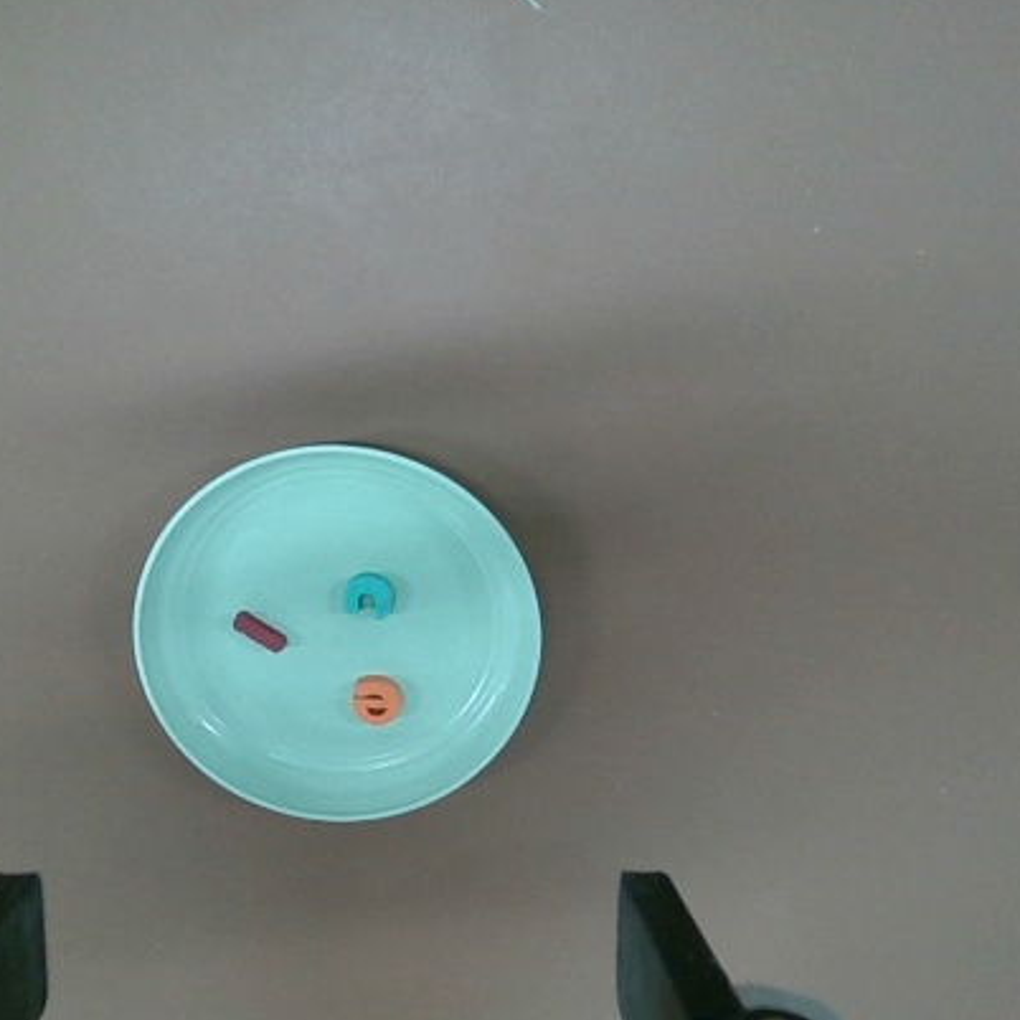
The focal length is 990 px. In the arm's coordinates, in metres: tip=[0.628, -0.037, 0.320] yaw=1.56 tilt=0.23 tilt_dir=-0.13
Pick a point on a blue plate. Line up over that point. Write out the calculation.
Blue plate: at (272, 539)
Where the gripper would land: (390, 454)
Gap right in the picture ≈ -0.059 m
Gap up in the picture ≈ -0.047 m
Picture right, in the arm's axes = (cos(yaw), sin(yaw)) = (cos(1.56), sin(1.56)) = (0.011, 1.000)
Picture up, in the arm's axes = (-sin(yaw), cos(yaw)) = (-1.000, 0.011)
Move = gap right · picture right + gap up · picture up = -0.059 · (0.011, 1.000) + (-0.047) · (-1.000, 0.011) = (0.046, -0.060) m
Target = tip + move = (0.628, -0.037) + (0.046, -0.060) = (0.674, -0.097) m
Length of the move = √(0.046² + (-0.060)²) = 0.076 m
Lined up before the move (within 0.02 m)? 0.076 ≥ 0.02, so no
